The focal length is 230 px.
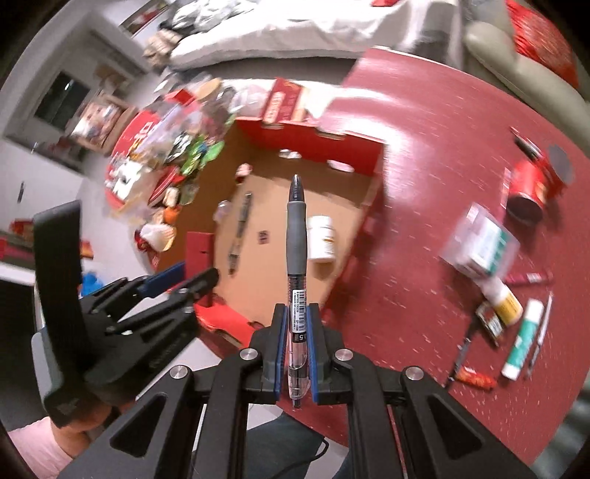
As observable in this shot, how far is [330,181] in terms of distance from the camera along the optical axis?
33.0cm

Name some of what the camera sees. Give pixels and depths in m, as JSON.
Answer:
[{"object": "pen", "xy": [297, 235], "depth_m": 0.130}]

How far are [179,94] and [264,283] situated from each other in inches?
25.05

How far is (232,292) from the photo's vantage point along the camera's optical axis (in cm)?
34.8

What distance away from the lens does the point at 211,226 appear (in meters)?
0.38

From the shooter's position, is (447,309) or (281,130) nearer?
(447,309)

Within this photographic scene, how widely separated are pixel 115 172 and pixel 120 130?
1043mm

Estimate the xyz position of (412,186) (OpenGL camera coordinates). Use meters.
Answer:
(0.167, 0.093, -0.287)

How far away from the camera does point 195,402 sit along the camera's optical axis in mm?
63

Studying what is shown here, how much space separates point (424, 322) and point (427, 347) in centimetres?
3.5

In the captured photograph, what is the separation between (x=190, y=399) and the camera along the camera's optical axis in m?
0.06

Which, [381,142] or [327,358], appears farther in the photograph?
[381,142]

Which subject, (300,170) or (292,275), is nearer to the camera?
(292,275)

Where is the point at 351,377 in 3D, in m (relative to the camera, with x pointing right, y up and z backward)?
(0.020, -0.045, -0.070)

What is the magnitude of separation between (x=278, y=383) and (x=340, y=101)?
449mm

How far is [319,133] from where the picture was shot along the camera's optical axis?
275mm

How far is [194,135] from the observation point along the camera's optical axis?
631mm

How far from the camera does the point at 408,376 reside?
0.07m
